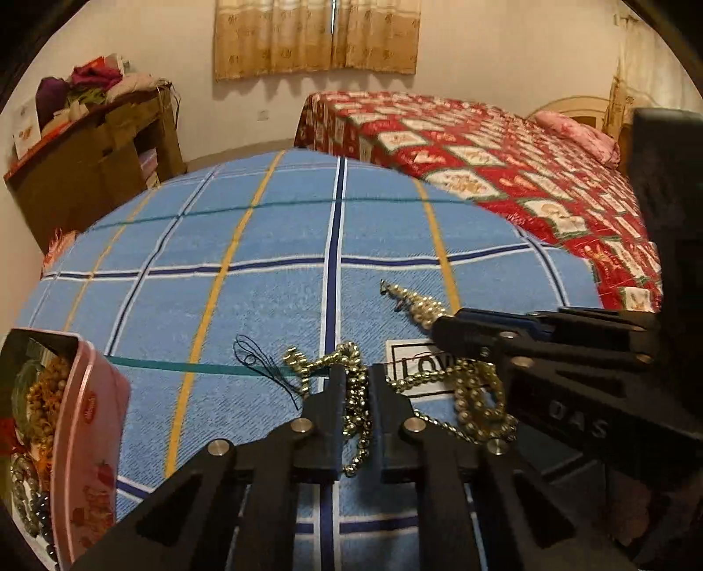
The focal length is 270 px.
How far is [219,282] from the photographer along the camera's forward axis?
0.17 m

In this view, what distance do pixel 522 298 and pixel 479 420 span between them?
0.306 ft

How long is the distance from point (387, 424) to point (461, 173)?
0.36 m

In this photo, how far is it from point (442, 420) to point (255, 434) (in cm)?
9.0

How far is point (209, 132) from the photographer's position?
150.8 centimetres

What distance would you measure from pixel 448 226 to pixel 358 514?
20.9cm

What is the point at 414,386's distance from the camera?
13.0 cm

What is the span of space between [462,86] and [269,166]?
97.18 inches

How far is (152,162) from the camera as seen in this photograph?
102.9 centimetres

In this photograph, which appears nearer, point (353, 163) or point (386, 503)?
point (386, 503)

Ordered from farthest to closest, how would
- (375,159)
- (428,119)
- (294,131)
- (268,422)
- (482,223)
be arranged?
(294,131) > (428,119) > (375,159) > (482,223) > (268,422)

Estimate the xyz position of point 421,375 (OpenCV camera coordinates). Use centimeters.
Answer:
(3.5, 3.7, 13.4)

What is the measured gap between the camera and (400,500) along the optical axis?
94 mm

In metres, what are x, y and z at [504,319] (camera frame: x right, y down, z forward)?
(0.077, 0.009, 0.125)

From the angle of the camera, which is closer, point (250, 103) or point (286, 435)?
point (286, 435)

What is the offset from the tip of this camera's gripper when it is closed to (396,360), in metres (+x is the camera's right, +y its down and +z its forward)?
(0.022, -0.004, 0.009)

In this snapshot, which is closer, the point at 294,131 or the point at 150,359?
the point at 150,359

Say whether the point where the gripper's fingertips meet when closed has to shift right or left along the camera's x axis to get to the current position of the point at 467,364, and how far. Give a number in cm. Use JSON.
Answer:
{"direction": "right", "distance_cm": 6.1}

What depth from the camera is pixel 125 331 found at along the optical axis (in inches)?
5.44

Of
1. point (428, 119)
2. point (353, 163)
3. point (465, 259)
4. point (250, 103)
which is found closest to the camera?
point (465, 259)

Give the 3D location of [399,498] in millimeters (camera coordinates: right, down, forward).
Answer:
(20, 85, 95)

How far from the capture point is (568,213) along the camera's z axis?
27.3cm

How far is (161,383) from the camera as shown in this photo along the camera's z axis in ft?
0.40

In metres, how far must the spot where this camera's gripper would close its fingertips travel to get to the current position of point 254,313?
0.07

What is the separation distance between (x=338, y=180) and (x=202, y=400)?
22.8 cm

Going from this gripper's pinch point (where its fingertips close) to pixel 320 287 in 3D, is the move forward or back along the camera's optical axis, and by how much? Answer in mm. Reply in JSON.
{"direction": "forward", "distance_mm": 38}

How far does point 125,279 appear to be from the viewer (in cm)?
16.5
